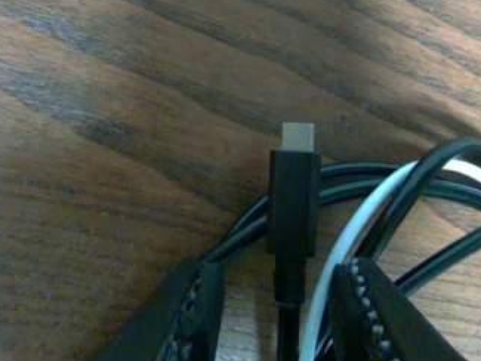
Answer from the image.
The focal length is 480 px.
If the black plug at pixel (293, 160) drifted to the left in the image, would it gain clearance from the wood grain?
No.

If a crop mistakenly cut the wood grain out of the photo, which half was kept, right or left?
Right.

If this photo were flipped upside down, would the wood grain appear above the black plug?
No.

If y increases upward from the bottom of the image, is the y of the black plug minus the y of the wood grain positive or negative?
Negative.

